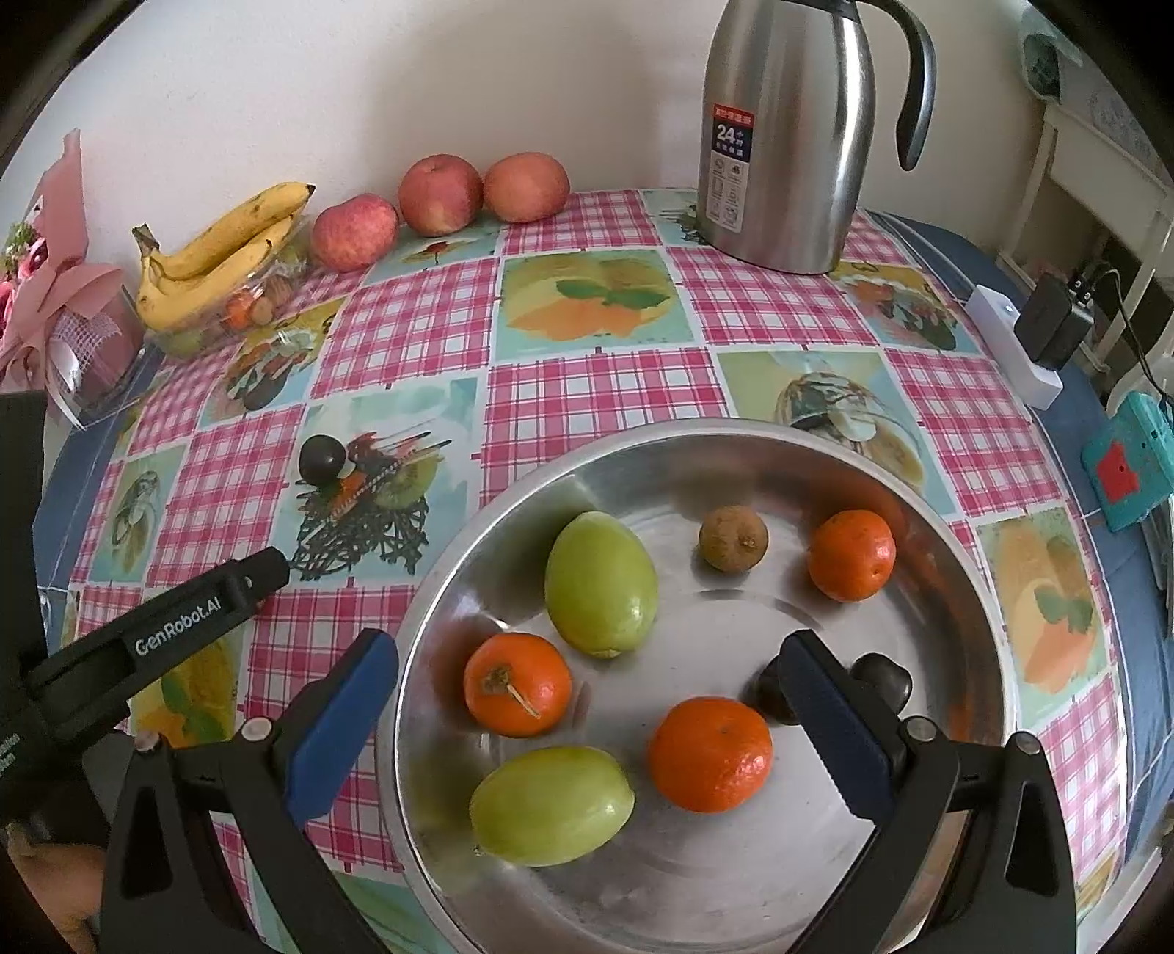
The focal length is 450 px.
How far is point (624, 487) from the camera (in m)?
0.175
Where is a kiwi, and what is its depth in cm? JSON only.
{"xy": [731, 541], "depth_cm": 15.9}
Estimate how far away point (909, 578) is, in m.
0.152
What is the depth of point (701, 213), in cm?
29.4
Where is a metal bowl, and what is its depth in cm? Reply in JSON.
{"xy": [784, 472], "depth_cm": 17.1}
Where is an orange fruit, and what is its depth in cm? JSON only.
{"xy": [711, 753], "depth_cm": 11.4}
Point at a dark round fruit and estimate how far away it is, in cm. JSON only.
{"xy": [323, 455], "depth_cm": 20.3}
